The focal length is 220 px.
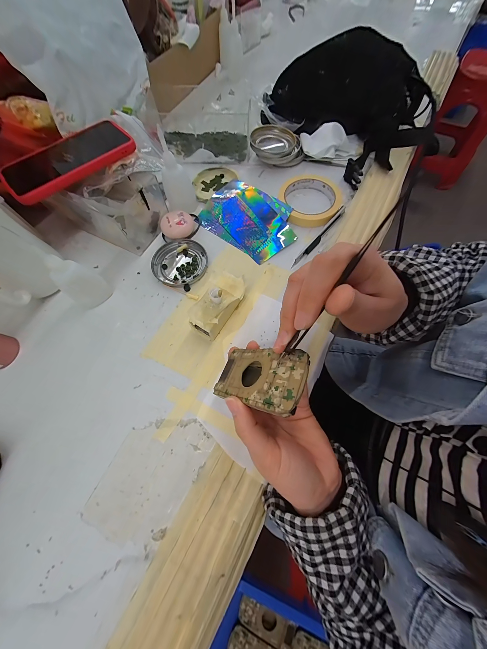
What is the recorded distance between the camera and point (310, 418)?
0.212 m

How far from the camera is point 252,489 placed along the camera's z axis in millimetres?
217

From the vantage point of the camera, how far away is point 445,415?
170mm

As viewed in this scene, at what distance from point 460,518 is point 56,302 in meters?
0.468

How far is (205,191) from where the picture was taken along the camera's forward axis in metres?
0.381

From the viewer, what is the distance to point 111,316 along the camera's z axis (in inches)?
11.71

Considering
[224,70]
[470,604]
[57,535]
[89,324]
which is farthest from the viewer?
[224,70]

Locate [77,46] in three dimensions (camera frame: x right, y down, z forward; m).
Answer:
(-0.219, -0.368, 0.290)

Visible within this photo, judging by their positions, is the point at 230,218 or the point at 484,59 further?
the point at 484,59

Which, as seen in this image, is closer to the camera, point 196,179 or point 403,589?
point 403,589

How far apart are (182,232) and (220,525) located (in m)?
0.353

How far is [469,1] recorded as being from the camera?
653 mm

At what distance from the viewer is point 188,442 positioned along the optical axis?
0.784 feet

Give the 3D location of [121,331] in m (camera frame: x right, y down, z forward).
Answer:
(-0.162, 0.009, 0.291)

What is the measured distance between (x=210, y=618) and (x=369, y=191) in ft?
1.795

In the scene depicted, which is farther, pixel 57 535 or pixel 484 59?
pixel 484 59

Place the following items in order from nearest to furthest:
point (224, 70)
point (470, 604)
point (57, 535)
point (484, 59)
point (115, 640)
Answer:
point (470, 604)
point (115, 640)
point (57, 535)
point (224, 70)
point (484, 59)

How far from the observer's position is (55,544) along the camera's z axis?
0.693 ft

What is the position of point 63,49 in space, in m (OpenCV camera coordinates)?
(-0.228, -0.349, 0.279)

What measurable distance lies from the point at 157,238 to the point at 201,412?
0.266 meters

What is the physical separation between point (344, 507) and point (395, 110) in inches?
24.57

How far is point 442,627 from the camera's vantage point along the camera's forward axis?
0.128 metres

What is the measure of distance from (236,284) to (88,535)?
297mm
